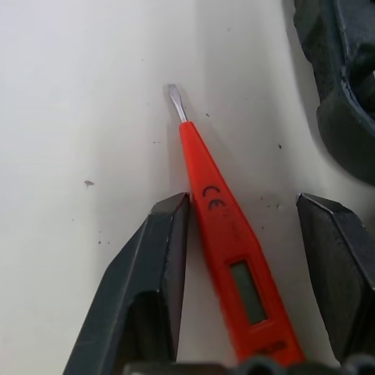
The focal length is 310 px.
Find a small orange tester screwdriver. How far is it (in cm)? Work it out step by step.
Position in the image: (232, 249)
Edges: (200, 237), (247, 219)
Size in pixels = sqrt((247 - 200)^2 + (237 - 219)^2) = 50 px
Physical size ≈ 1.5 cm
Distance = focal length * physical size / size in pixels = 310 * 1.5 / 50 = 9.3 cm
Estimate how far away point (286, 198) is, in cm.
10.4
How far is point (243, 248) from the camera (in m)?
0.09
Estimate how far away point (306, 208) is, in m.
0.10
